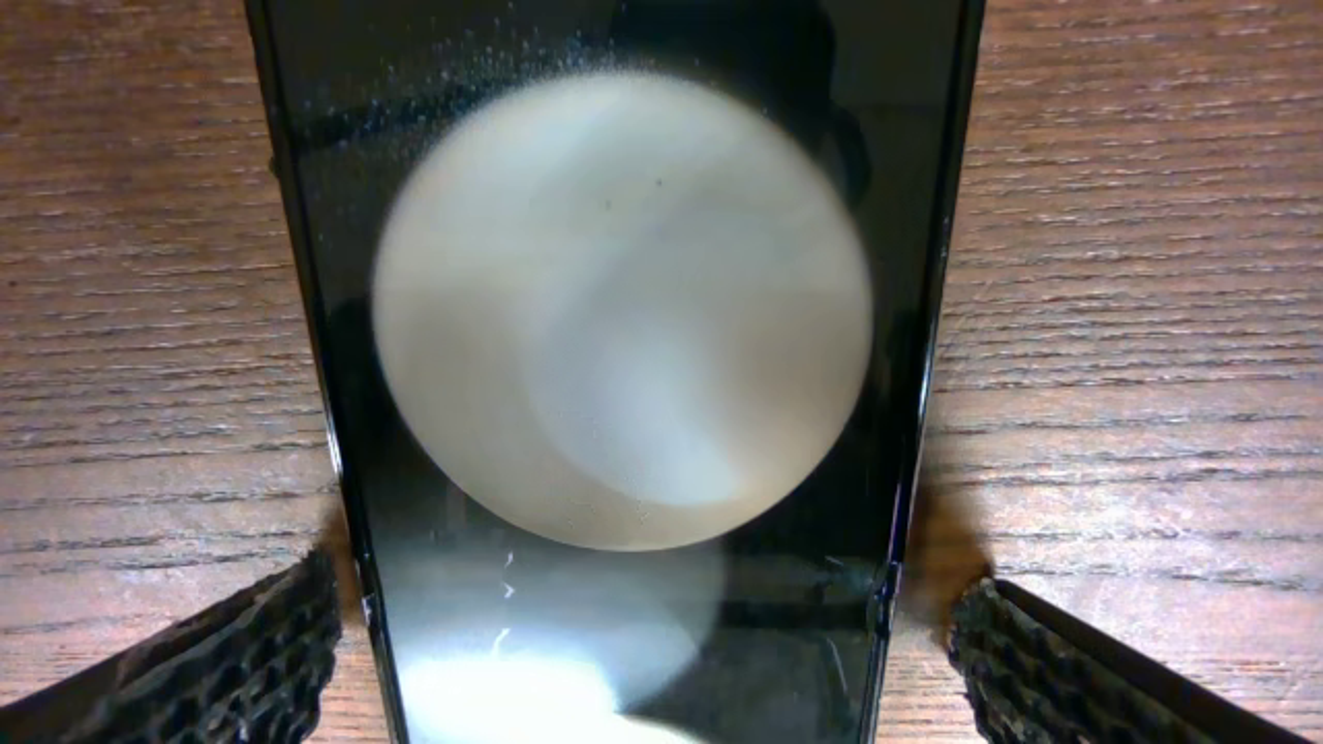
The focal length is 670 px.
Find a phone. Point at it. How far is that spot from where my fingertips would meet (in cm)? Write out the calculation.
Where the fingertips would meet: at (655, 611), depth ≈ 9.5 cm
Phone: at (714, 639), depth ≈ 9.8 cm
Ahead = object depth - fingertip depth = 9.8 - 9.5 = 0.3 cm
Right of the fingertips ≈ 0.9 cm
Down from the fingertips ≈ 0.5 cm
Distance = √(ahead² + right² + down²) = √(0.3² + 0.9² + 0.5²) = 1.1 cm
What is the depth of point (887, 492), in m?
0.090
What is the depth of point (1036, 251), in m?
0.080
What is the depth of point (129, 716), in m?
0.059
